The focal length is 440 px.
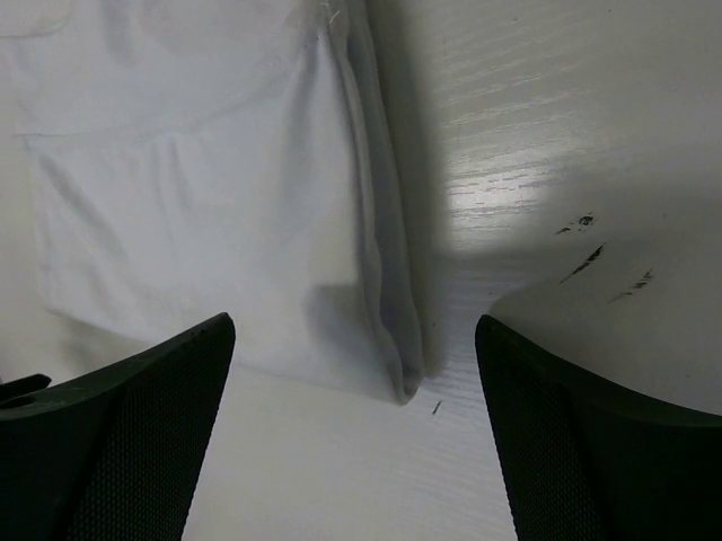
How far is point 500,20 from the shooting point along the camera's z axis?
125mm

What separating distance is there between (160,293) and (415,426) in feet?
0.605

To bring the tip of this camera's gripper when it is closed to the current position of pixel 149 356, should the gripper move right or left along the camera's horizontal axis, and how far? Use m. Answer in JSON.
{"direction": "left", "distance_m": 0.046}

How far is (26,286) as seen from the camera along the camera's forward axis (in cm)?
46.3

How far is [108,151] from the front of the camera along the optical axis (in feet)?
0.924

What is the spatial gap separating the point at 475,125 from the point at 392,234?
0.149 ft

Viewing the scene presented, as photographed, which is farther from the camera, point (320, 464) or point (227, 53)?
point (320, 464)

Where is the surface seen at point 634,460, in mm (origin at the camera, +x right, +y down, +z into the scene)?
(36, 26, 59)

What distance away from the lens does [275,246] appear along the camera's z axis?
200mm

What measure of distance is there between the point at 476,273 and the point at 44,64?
0.347 meters

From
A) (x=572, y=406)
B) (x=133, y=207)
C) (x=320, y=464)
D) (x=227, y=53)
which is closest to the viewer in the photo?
(x=572, y=406)

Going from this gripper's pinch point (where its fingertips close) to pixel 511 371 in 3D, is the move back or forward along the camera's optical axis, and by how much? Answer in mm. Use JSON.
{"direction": "back", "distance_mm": 39}

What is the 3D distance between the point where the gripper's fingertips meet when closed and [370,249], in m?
0.026

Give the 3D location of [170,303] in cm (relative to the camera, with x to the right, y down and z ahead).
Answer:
(-12.3, 2.2, 27.1)

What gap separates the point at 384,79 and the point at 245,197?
0.091 m

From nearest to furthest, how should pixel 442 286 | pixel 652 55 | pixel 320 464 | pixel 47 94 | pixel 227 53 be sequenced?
pixel 652 55 < pixel 442 286 < pixel 227 53 < pixel 320 464 < pixel 47 94

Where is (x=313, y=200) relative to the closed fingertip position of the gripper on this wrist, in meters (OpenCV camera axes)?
(-0.017, -0.045, 0.024)

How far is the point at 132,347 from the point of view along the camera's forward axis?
0.331m

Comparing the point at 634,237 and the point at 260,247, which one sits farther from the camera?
the point at 260,247

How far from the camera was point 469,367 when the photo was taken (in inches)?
6.18

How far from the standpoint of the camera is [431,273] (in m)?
0.158

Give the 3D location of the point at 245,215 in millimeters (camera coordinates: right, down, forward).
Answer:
(-60, -25, 211)

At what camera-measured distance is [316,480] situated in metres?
0.227

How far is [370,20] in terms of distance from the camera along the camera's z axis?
15.0 centimetres

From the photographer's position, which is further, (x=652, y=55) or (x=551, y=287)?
(x=551, y=287)

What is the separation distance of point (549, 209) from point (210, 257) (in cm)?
17.6

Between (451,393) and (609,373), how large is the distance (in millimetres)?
56
